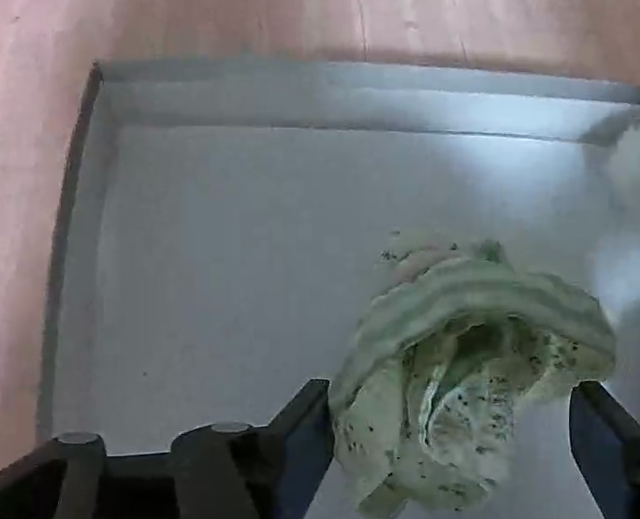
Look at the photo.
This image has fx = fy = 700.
Q: What's the distance from my viewpoint to the grey tray located at column 155, row 218? (in mm)
A: 231
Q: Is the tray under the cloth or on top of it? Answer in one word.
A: Under
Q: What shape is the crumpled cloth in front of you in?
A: a rounded, bunched-up lump
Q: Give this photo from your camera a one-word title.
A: Crumpled
